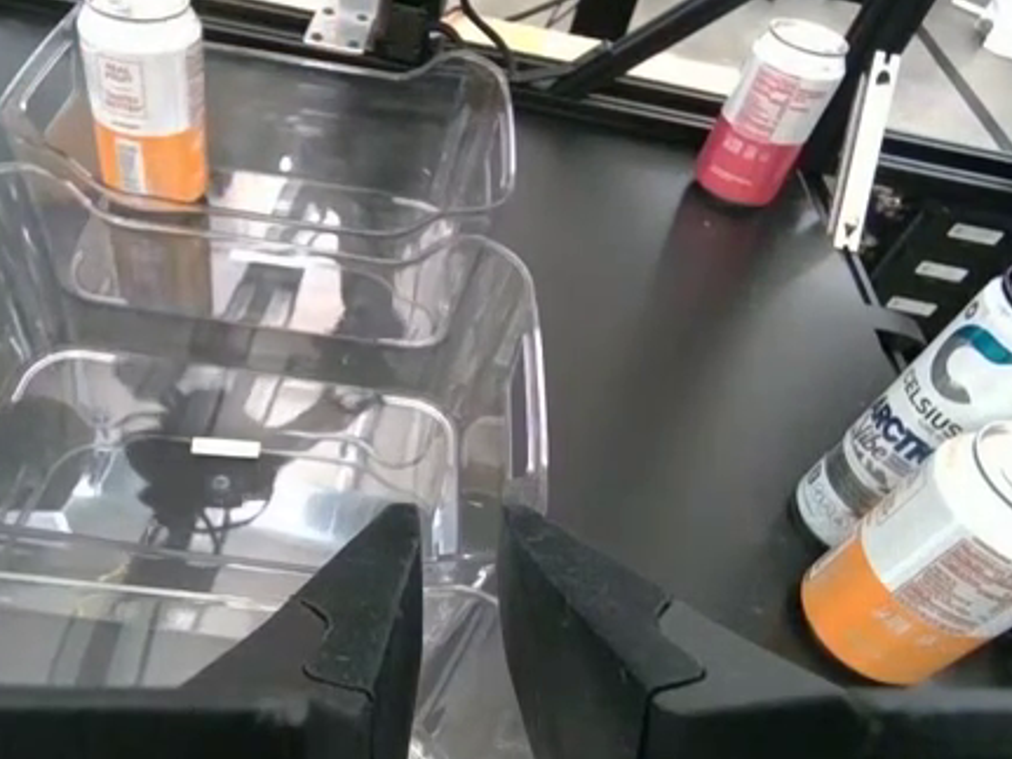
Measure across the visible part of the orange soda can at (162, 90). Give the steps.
Physical size ≈ 6.3 cm
Edges: (88, 93), (203, 89)
Apparent size = √((203 - 88)² + (93 - 89)²) = 115 px
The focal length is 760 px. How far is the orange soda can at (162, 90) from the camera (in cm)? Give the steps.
Depth = focal length · physical size / apparent size = 760 · 6.3 / 115 = 41.6 cm
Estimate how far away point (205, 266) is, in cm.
45.4
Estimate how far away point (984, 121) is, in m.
2.884
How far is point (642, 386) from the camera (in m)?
0.451
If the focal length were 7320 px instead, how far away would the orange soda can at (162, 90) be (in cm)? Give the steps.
Depth = focal length · physical size / apparent size = 7320 · 6.3 / 115 = 401.0 cm
